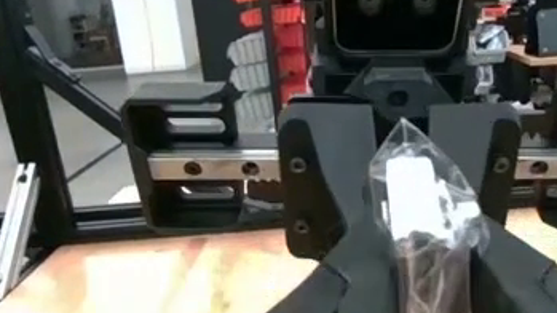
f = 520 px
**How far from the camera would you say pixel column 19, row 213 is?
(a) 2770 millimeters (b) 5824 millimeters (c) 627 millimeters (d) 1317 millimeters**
c

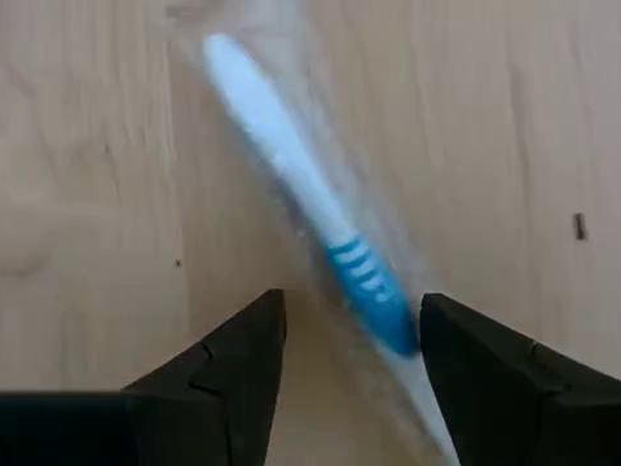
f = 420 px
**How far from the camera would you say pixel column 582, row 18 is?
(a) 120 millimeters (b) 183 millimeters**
a

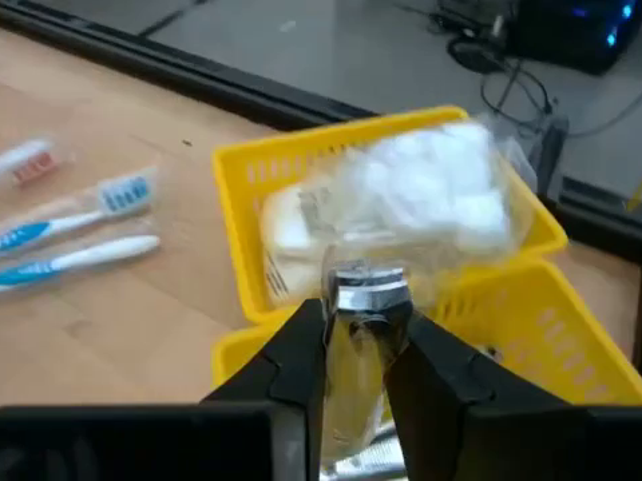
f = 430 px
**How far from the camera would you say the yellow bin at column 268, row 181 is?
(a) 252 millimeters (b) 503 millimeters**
a

